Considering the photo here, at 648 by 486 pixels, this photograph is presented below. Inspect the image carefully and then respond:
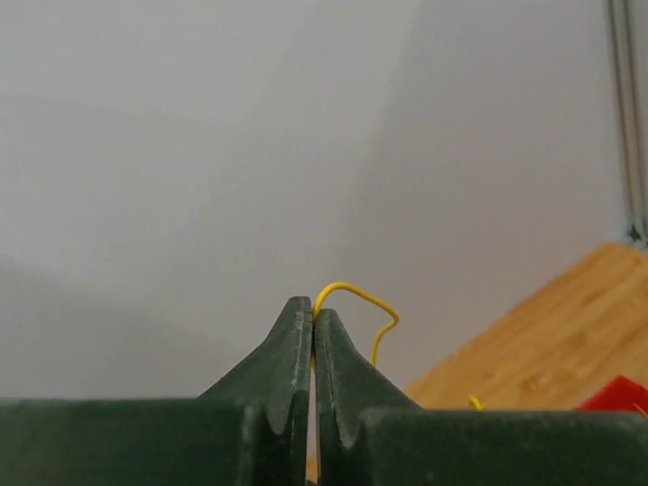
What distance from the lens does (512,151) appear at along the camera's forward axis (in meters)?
0.887

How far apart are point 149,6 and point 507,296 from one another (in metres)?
0.759

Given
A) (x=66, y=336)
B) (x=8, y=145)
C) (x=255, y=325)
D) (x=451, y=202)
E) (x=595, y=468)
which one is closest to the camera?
(x=595, y=468)

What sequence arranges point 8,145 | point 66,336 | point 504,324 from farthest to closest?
point 504,324, point 66,336, point 8,145

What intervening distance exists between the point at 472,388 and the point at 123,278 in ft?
1.908

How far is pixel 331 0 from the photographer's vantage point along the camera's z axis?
2.215ft

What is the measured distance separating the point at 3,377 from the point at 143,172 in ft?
0.993

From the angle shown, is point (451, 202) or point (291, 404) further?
point (451, 202)

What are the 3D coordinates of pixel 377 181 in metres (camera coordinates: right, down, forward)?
(0.078, -0.090, 0.791)

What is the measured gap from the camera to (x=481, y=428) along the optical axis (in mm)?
34

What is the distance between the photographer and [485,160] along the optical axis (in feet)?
2.849

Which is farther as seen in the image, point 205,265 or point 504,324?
point 504,324

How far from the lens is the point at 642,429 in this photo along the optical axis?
35mm

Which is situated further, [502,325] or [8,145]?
[502,325]

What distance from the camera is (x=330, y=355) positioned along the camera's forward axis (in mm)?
102

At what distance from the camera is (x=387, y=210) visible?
81.4 cm

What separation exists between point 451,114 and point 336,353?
0.763m

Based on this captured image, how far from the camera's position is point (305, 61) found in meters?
0.685

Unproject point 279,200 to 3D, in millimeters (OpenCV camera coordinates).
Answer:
(-61, -58, 729)

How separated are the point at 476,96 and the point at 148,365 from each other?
61.9 cm

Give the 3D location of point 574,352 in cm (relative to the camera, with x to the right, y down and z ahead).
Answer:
(40.8, 17.9, 87.2)

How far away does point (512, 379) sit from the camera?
873mm

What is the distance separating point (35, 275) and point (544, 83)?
0.799 metres
